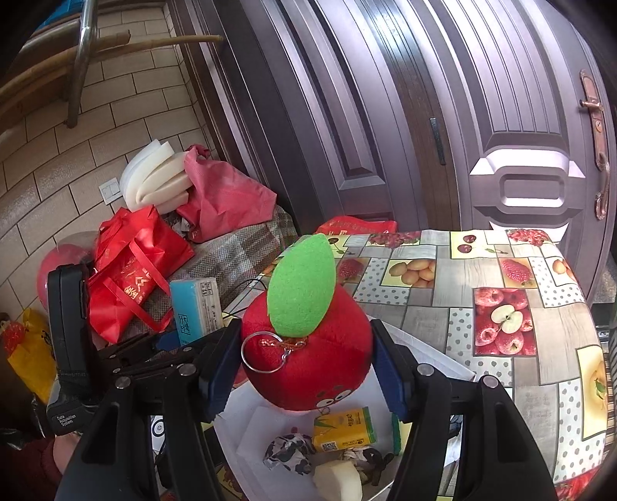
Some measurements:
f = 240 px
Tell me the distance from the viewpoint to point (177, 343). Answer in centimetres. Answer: ~19.8 centimetres
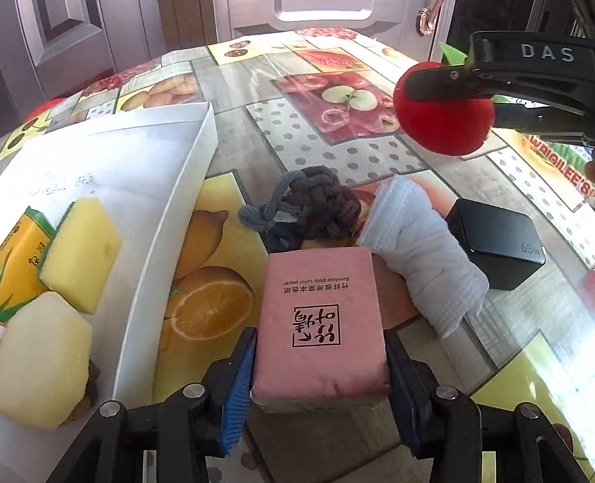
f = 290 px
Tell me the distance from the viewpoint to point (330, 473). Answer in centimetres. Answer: ~10.3 centimetres
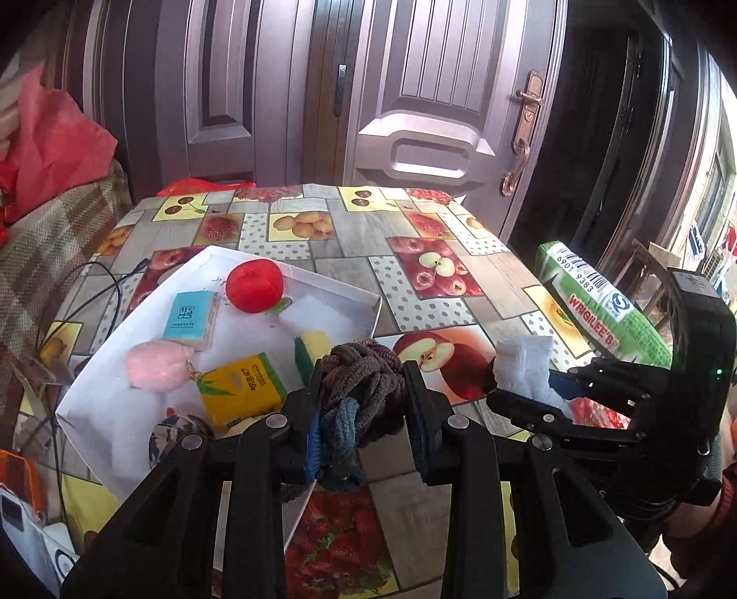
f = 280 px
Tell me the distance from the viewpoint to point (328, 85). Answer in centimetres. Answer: ~54.9 centimetres
